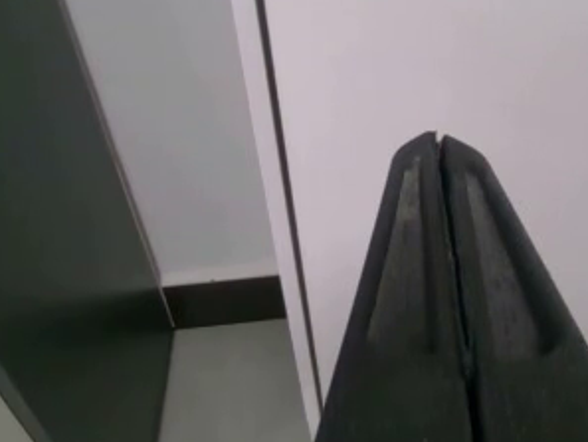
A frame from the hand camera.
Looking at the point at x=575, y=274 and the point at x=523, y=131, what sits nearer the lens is the point at x=523, y=131.
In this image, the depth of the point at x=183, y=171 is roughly 64.0 cm.
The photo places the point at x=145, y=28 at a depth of 54.1 cm.
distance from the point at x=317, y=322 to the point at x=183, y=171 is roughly 31.4 cm
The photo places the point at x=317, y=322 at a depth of 36.9 cm.
